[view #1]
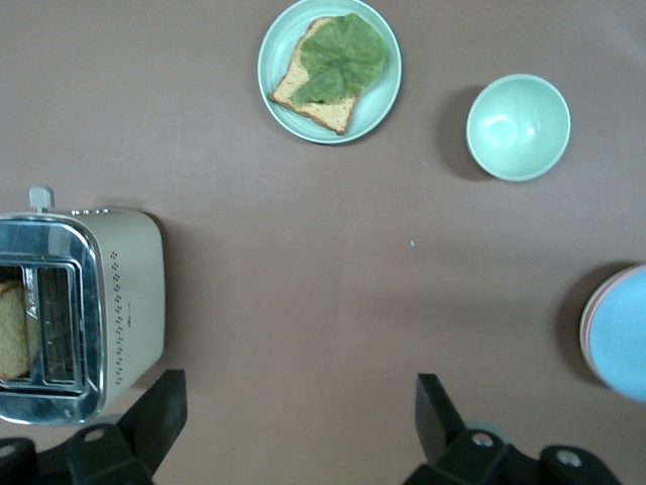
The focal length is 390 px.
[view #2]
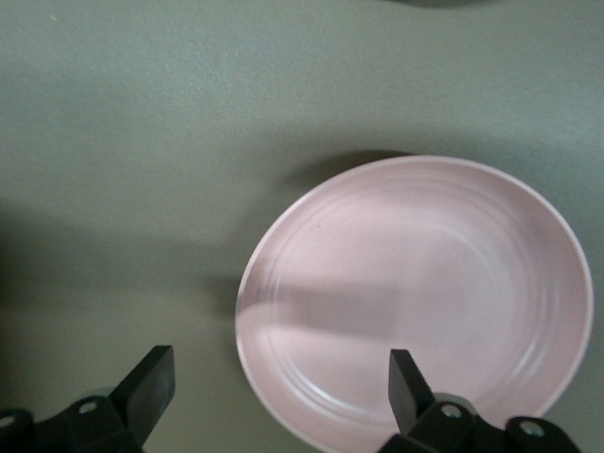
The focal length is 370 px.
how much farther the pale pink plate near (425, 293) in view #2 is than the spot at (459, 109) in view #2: 0.030 m
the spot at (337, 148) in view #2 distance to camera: 0.204 m
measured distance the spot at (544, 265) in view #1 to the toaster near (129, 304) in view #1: 0.590 m
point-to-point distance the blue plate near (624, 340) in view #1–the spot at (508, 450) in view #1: 0.623 m
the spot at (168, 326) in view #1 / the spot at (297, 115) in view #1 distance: 0.385 m
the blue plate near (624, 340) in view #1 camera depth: 0.576 m
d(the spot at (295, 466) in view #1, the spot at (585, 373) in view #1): 0.486 m
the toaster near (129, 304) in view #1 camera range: 0.497 m
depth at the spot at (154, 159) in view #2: 0.207 m
